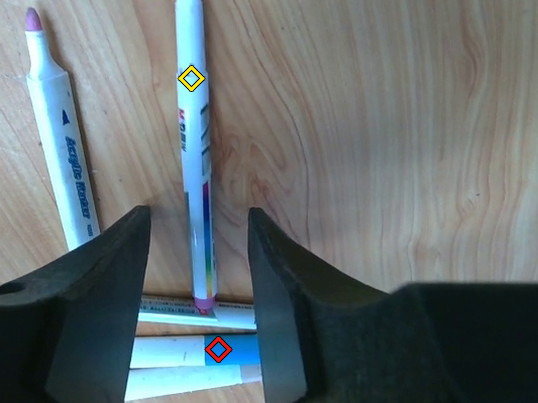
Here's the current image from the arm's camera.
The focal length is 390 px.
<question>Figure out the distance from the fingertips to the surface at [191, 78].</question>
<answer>around 5.4 cm</answer>
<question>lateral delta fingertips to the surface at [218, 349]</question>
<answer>right: 0.8 cm</answer>
